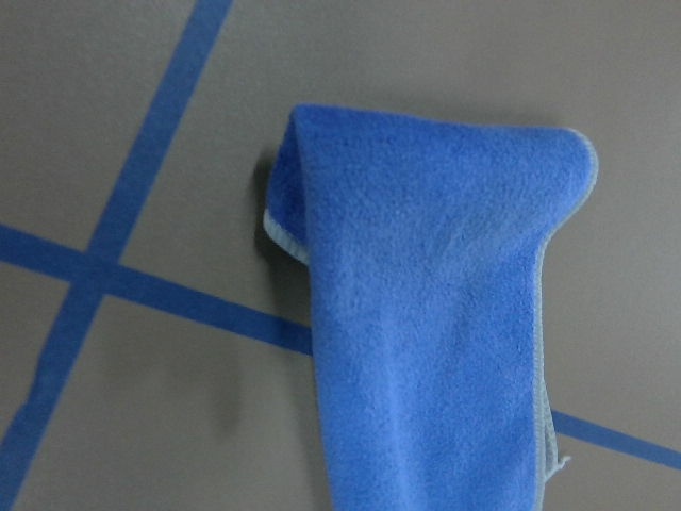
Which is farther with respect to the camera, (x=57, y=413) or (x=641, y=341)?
(x=641, y=341)

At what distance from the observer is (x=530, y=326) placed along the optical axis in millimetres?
220

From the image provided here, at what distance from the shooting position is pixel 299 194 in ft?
0.523

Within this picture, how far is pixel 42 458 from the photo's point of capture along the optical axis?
153 millimetres

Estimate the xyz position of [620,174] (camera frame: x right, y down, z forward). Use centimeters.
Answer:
(14.2, -4.1, 24.9)

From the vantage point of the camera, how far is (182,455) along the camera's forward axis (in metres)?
0.171

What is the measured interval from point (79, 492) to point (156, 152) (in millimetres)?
113

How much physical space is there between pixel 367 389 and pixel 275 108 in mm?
103

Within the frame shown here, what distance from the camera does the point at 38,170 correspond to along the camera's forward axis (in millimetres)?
146

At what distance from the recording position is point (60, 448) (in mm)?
155

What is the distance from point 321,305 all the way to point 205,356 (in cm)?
4.7

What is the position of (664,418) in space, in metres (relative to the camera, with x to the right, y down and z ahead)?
(0.187, 0.096, 0.285)

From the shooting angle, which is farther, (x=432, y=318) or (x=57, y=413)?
(x=432, y=318)

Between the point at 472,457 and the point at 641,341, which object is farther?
the point at 641,341

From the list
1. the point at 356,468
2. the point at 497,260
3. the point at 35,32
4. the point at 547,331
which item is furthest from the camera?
the point at 547,331

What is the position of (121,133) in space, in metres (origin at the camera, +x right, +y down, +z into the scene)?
(-0.069, -0.038, 0.154)

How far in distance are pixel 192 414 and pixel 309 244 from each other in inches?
2.93

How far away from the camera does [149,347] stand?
0.536 feet

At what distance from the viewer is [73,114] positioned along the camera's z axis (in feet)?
0.486

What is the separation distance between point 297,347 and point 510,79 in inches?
5.77

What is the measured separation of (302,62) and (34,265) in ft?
0.361

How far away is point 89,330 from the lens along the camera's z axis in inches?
6.12

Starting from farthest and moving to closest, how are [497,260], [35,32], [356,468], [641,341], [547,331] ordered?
[641,341], [547,331], [497,260], [356,468], [35,32]
